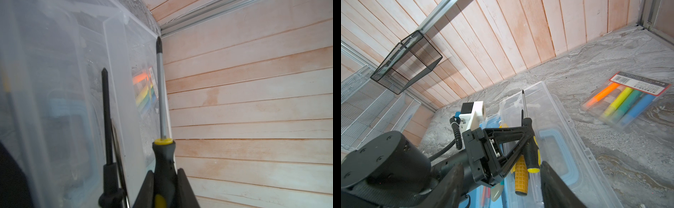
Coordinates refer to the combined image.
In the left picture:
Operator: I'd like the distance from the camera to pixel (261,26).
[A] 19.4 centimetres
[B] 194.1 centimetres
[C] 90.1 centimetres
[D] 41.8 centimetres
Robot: [D]
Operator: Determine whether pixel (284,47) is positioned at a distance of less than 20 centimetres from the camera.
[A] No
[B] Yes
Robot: [A]
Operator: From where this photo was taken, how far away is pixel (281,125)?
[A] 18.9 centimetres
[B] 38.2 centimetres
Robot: [B]
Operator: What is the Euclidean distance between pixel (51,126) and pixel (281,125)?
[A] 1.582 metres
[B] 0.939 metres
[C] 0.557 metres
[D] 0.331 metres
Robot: [C]
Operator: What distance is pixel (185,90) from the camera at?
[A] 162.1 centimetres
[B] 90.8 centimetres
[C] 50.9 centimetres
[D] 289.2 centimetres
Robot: [C]
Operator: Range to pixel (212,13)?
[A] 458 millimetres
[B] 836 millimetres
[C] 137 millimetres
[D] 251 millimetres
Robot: [A]
